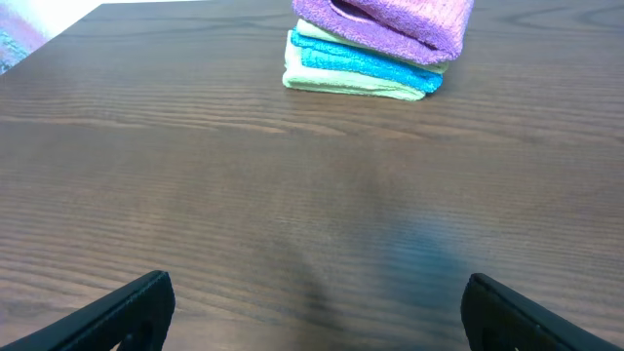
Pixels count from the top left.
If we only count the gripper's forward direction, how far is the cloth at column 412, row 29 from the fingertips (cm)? 23.4 centimeters
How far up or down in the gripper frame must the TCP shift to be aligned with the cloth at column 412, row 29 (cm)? up: 6.6 centimeters
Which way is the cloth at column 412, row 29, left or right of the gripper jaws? right
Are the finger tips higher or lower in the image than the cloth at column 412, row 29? lower
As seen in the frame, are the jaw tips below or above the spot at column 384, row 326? above
